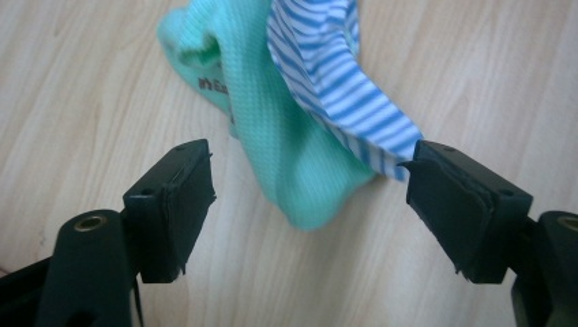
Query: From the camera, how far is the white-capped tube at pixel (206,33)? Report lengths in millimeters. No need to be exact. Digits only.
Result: no white-capped tube in view
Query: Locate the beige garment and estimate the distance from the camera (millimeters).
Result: can't see any beige garment
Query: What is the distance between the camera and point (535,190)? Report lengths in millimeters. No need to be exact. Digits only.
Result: 161
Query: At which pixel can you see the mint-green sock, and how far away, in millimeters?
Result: (273,136), 137 mm
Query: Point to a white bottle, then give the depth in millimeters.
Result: white bottle not visible
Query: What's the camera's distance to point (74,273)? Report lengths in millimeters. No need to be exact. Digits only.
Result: 54
